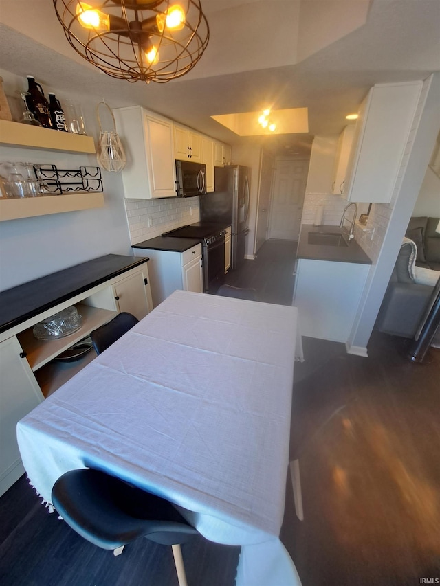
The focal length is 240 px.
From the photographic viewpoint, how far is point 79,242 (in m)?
2.06

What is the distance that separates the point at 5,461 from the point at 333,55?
286 centimetres

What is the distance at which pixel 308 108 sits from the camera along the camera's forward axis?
2295mm

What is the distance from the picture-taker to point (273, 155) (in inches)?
221

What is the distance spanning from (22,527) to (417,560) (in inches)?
74.8

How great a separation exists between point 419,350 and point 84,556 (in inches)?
112

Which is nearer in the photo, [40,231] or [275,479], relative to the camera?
[275,479]

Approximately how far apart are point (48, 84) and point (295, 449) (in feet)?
9.84

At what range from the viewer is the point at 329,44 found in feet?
3.92

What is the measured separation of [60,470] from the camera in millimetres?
851

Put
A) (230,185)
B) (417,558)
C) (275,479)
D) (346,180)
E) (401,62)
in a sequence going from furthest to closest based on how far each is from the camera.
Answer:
(230,185) > (346,180) > (401,62) > (417,558) > (275,479)

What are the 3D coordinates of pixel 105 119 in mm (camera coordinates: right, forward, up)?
(-1034, 2141, 1572)

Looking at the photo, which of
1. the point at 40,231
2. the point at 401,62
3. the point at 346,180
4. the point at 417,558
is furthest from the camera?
the point at 346,180

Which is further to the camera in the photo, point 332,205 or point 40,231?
point 332,205

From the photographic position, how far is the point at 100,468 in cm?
77

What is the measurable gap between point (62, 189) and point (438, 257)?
14.8ft

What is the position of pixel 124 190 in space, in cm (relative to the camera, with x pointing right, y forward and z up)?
(-99, 245, 106)

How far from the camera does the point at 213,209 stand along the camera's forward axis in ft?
13.0

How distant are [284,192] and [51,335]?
20.5 ft

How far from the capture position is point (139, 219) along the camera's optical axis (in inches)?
107

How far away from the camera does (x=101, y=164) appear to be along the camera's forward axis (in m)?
2.10

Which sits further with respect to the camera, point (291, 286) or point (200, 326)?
point (291, 286)

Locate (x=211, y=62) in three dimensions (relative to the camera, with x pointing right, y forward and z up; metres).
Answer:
(-0.05, 1.46, 1.42)
